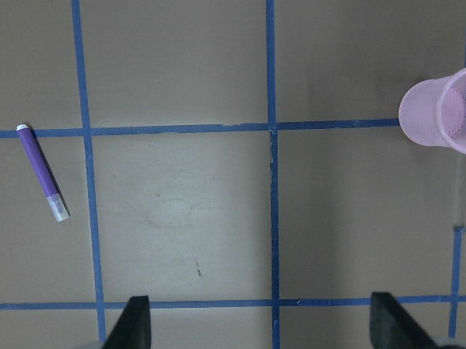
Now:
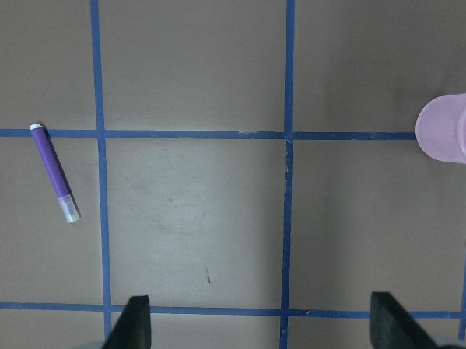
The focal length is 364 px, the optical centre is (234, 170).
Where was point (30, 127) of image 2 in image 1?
[17, 128]
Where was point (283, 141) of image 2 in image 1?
[267, 132]
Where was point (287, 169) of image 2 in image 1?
[272, 160]
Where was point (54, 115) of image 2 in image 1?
[39, 115]
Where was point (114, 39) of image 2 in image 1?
[96, 37]
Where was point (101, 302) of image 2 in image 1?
[94, 300]
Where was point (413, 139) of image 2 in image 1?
[396, 125]
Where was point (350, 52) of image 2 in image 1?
[330, 41]
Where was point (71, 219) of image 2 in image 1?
[60, 218]
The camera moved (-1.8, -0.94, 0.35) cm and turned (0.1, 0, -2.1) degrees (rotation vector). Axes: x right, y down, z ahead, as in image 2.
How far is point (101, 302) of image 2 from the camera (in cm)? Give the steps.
Match in image 1: (94, 300)
Lens distortion: small
Corrected for the turn = (94, 300) rotated by (-0.1, 0, 2.1) degrees = (89, 295)
Shift in x = 89 - 101 = -12 px
Pixels from centre = 89 - 234 = -145 px
Depth = (focal length * move right - pixels from centre * move ahead) / shift = (364 * (-1.8) - (-145) * 0.35) / (-12) = (-655.2 - (-50.75)) / (-12) = -604.45 / (-12) = 50.4 cm
